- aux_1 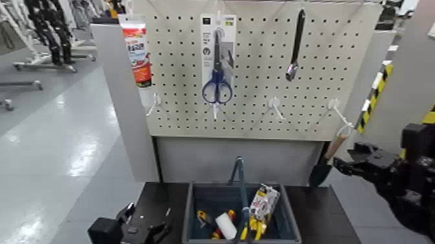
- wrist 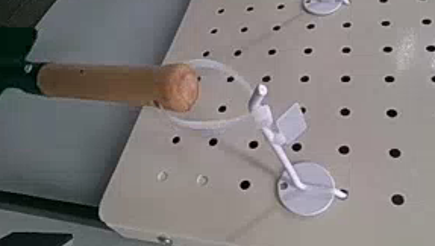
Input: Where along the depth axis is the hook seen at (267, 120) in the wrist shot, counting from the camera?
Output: 126 mm
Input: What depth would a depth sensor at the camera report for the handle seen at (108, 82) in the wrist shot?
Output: 146 mm
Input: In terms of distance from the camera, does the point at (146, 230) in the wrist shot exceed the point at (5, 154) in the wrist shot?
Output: No
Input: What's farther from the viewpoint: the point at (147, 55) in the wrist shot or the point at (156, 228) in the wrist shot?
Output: The point at (147, 55) in the wrist shot
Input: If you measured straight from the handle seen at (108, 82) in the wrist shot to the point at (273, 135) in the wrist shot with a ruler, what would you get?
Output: 76 mm
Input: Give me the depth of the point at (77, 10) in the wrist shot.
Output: 455 mm
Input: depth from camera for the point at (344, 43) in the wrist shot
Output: 248 mm
